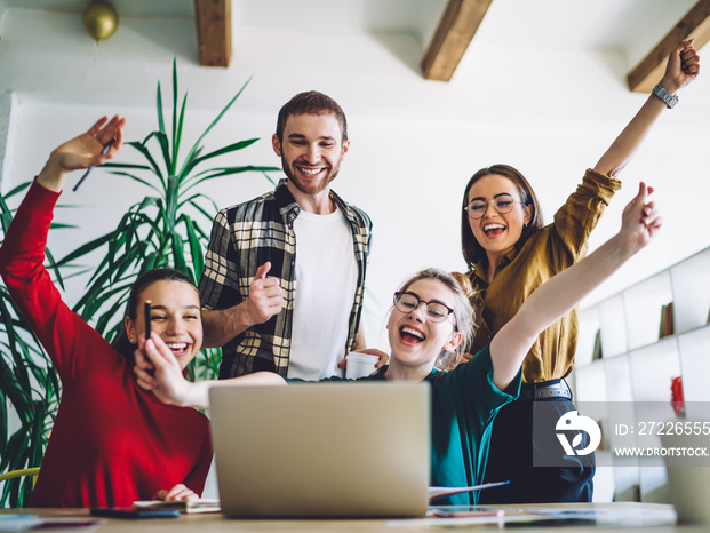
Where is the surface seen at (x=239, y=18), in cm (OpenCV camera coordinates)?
(-78, -166, 442)

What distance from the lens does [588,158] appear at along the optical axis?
4.86m

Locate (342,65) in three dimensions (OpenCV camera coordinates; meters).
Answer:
(-0.09, -1.39, 4.58)

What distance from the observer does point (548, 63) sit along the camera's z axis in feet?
15.9

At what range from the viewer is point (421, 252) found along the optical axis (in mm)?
4525

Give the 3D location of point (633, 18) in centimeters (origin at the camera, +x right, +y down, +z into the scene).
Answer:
(191, -170, 453)

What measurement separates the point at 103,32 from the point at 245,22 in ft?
3.03

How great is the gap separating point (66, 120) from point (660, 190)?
4254 mm

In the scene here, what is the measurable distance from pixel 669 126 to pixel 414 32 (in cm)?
203

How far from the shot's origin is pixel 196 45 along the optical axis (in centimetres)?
445

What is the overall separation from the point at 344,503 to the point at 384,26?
4.31m

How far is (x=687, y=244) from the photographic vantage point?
491 cm

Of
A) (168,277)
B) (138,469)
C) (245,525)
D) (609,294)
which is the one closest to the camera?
(245,525)

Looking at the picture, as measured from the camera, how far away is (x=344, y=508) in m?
0.78

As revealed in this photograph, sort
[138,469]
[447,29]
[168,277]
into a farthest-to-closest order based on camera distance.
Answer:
[447,29], [168,277], [138,469]

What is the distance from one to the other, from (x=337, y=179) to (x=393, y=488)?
3862mm

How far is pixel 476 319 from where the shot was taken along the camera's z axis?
182cm

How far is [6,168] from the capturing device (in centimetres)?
417

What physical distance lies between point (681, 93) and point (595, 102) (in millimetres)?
662

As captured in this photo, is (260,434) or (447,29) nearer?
(260,434)

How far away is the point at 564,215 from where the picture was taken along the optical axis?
1.79 m

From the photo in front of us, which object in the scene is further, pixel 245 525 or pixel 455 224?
pixel 455 224

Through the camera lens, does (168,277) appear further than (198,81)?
No
